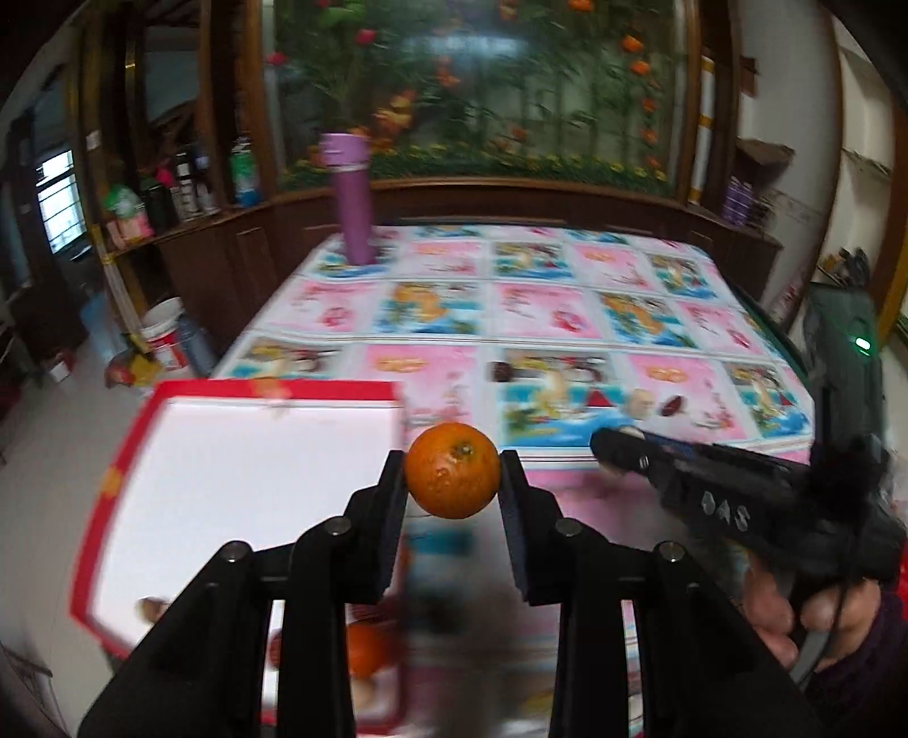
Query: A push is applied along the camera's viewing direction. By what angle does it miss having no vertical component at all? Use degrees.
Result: 41
